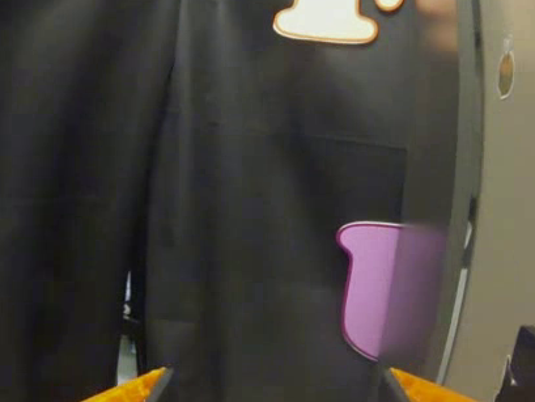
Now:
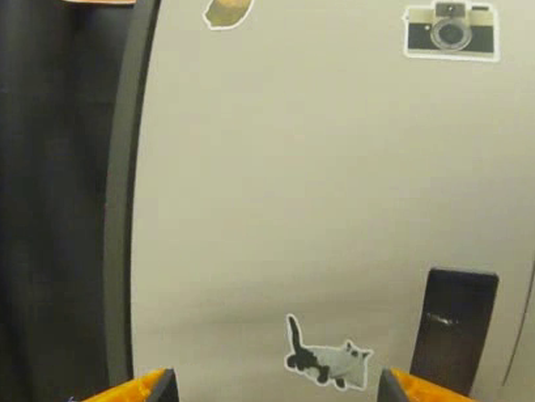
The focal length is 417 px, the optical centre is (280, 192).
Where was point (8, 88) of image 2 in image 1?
[229, 122]
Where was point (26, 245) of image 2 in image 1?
[247, 274]
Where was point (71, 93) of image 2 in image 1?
[297, 130]
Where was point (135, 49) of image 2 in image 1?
[469, 119]
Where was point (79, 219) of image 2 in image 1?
[304, 250]
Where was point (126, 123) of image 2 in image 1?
[468, 186]
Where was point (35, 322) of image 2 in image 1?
[244, 347]
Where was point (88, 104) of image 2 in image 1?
[315, 141]
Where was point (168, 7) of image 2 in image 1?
[493, 82]
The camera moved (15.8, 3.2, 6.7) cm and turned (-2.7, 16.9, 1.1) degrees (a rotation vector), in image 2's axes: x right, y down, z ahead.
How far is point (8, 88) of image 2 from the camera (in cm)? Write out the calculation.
Same point in image 1: (229, 122)
Lens distortion: too large to triangulate
Depth by eye ≈ 55.4 cm
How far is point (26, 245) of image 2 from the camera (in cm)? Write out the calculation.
Same point in image 1: (247, 274)
Lens distortion: too large to triangulate
Depth by eye ≈ 58.7 cm
